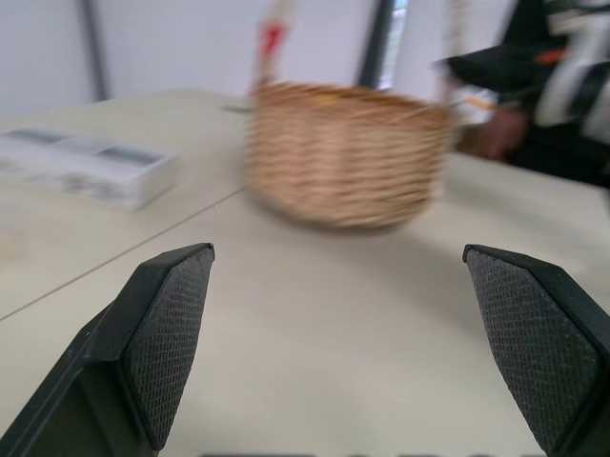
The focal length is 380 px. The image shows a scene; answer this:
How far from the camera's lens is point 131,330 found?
0.197 feet

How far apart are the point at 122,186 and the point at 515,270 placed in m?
0.331

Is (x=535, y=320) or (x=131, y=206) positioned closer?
(x=535, y=320)

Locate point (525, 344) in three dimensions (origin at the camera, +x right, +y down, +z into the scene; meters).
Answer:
(0.044, 0.023, 0.075)

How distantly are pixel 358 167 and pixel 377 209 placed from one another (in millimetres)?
43

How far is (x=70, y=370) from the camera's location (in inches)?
2.17

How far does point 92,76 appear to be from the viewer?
83.9 cm

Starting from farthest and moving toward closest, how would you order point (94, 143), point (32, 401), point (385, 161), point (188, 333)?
point (94, 143)
point (385, 161)
point (188, 333)
point (32, 401)

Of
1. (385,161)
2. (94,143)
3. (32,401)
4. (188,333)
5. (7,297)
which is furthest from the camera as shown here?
(94,143)

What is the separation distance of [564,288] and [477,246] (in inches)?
1.15

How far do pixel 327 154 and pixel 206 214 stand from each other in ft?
0.407

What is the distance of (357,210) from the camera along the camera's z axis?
311 millimetres

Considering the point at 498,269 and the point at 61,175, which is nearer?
the point at 498,269

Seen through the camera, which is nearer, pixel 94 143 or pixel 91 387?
pixel 91 387

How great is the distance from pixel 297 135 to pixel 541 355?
250mm

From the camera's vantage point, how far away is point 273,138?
1.013 ft

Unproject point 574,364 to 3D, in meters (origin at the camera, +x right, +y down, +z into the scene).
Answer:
(0.044, 0.022, 0.061)

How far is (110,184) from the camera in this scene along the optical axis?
337 millimetres

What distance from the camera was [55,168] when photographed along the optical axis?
1.152 ft

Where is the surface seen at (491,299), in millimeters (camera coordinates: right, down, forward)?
(45, 17, 90)

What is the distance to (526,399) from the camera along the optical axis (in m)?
0.074

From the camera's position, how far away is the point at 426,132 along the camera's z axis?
0.293m

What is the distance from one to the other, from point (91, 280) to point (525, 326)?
0.846ft
